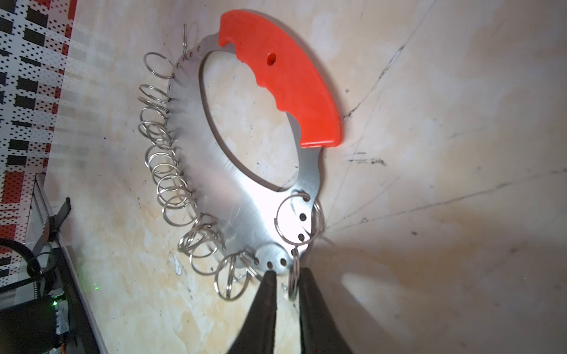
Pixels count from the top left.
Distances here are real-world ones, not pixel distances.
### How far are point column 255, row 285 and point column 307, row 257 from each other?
~41 mm

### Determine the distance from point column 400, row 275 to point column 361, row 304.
~22 mm

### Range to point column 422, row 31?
~82 mm

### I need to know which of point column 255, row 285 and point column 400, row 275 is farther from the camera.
point column 255, row 285

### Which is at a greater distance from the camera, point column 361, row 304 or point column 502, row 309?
point column 361, row 304

